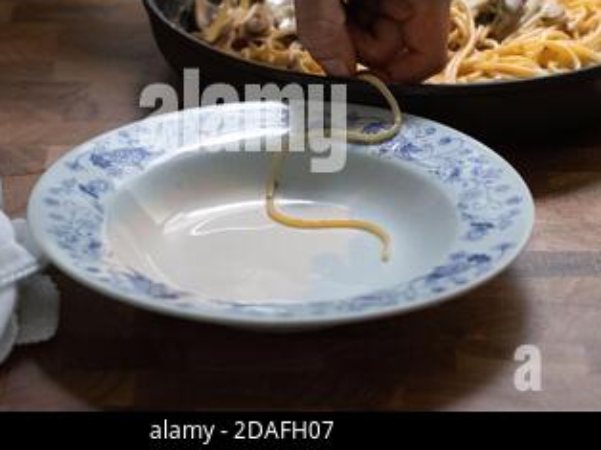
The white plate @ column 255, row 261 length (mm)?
235
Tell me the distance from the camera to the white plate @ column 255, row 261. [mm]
970
